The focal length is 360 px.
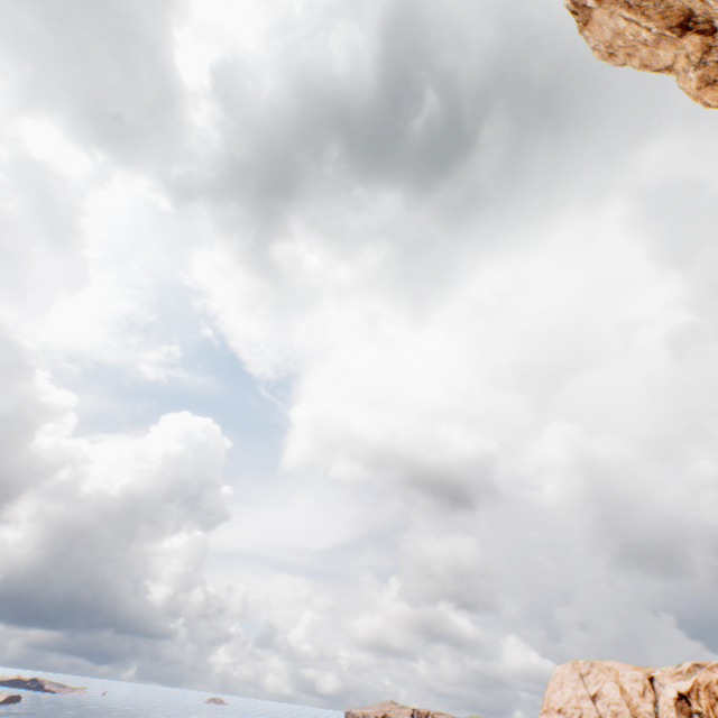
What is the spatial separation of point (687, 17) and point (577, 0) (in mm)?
4945

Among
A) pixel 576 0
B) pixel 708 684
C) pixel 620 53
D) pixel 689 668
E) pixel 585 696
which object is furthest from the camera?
pixel 585 696

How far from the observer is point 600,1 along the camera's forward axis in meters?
14.7

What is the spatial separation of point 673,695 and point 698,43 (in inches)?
3097

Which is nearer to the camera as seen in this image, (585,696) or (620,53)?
(620,53)

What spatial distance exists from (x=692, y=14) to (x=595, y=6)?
375 centimetres

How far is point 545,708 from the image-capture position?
73500 millimetres

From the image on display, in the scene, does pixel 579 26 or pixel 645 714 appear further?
pixel 645 714

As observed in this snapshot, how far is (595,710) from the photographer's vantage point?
67562 mm

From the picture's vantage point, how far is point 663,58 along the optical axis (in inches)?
634

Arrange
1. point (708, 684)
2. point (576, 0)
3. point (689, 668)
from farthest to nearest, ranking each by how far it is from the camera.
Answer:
point (689, 668) > point (708, 684) > point (576, 0)

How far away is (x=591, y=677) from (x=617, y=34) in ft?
338

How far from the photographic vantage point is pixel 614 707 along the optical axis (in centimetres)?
6544

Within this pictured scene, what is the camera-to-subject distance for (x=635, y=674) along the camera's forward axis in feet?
212

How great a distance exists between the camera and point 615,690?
67.3m

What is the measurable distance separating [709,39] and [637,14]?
2825mm

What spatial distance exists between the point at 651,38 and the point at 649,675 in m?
93.1

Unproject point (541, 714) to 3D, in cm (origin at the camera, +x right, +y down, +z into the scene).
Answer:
(3736, 7276, 7356)

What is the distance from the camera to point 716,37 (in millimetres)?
13352

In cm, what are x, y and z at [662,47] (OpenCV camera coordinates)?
(1292, -1326, 1529)

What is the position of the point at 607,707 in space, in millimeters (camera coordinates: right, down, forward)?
(45987, 64465, 66438)

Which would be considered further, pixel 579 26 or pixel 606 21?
pixel 579 26

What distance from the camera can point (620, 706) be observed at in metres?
64.7
